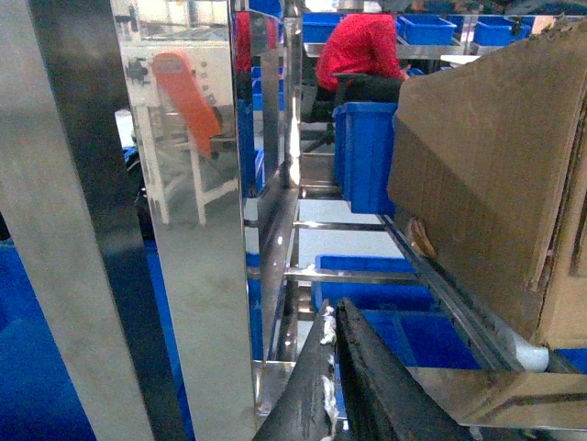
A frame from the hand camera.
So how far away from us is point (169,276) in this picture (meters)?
0.182

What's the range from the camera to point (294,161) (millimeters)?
925

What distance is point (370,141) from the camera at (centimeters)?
57.5

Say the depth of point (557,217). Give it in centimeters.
22.7

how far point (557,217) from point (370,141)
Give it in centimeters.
37.5

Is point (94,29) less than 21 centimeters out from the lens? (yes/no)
yes

